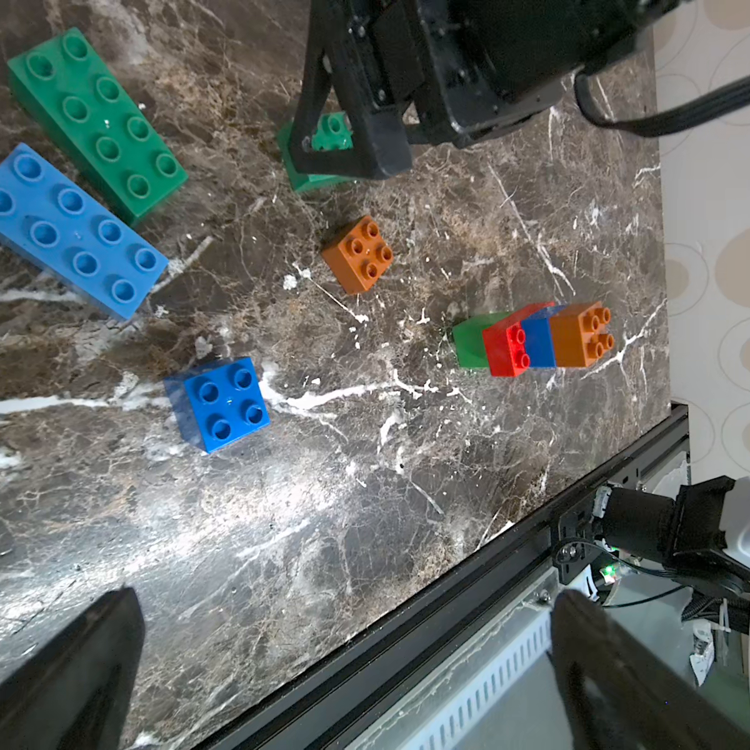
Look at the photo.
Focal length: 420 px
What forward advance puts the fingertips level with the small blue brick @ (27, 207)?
It's 4.2 in.
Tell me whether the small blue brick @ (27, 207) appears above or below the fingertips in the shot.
In the shot, the small blue brick @ (27, 207) is above the fingertips.
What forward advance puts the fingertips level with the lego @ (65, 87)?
It's 5.3 in.
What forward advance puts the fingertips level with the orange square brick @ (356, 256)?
It's 7.5 in.
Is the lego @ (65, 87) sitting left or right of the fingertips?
For the lego @ (65, 87), it's left.
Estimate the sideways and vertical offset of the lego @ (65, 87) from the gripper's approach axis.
To line the gripper up with the lego @ (65, 87) in its own frame, it should move 4.3 in left and 4.3 in up.
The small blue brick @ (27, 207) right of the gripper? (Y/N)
N
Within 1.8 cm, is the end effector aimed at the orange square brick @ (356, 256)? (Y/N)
N
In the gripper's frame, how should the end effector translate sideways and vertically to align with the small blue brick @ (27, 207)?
Move the gripper 4.7 in left and 2.7 in up.
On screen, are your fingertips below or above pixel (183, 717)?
The fingertips appear above pixel (183, 717) in the shot.
